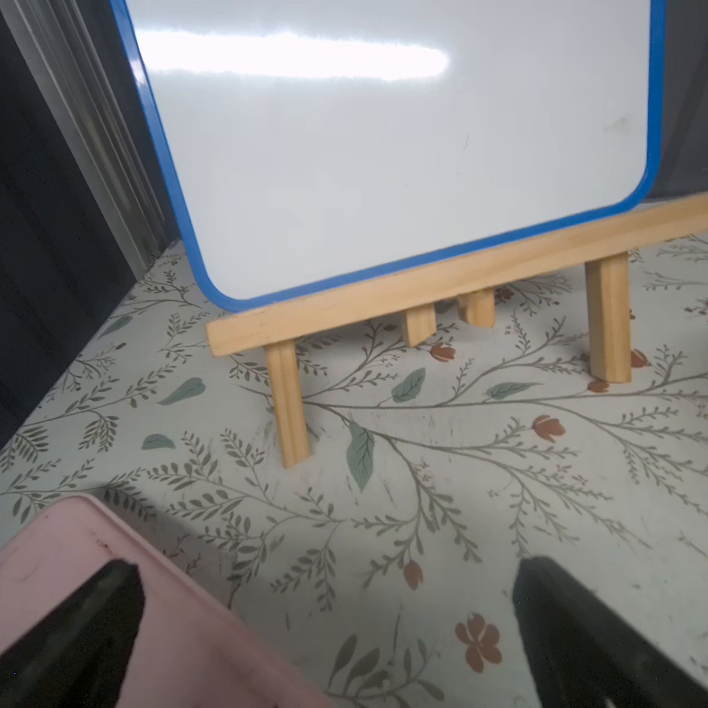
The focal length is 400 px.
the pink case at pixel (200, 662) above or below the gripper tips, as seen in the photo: below
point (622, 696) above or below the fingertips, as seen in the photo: below
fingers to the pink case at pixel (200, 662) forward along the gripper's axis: 1 cm
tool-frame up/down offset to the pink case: 6 cm down
